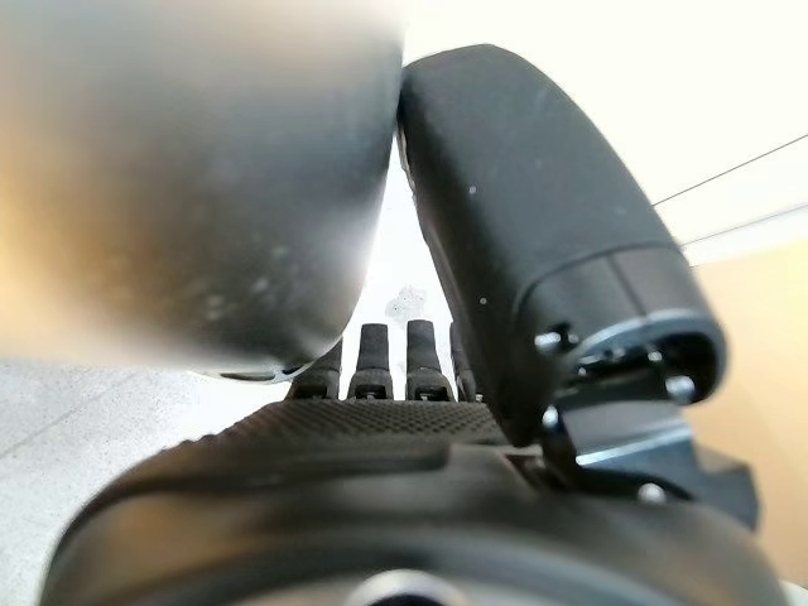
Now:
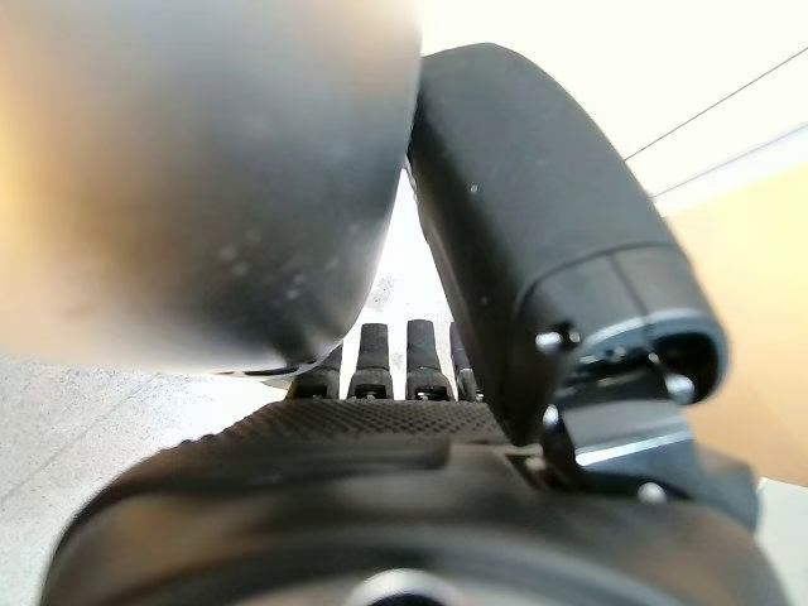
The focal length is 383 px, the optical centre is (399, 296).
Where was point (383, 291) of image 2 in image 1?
[402, 300]
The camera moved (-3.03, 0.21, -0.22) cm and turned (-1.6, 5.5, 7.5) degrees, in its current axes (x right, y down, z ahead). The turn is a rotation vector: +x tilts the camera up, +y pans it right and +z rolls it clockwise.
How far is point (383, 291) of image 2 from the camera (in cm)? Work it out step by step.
Same point in image 1: (402, 300)
Lens distortion: small
With the camera's turn undone = (402, 300) rotated by (1.6, -5.5, -7.5) degrees = (365, 291)
Parallax in x = 365 − 383 = -18 px
Pixels from centre = 365 − 399 = -34 px
Depth = (focal length × move right − pixels from centre × move ahead) / parallax = (383 × (-3.03) − (-34) × (-0.22)) / (-18) = (-1160.49 − 7.48) / (-18) = -1167.97 / (-18) = 64.9 cm
